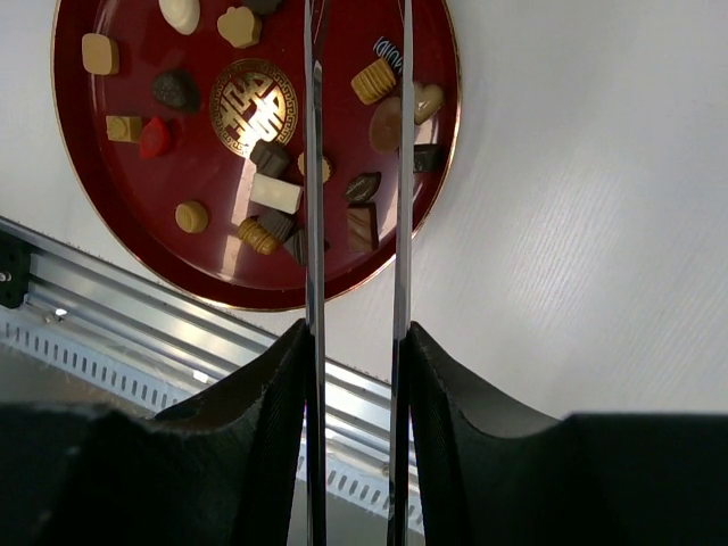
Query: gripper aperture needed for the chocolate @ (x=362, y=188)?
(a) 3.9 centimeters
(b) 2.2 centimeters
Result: b
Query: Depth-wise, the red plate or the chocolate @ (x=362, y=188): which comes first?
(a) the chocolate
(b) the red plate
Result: a
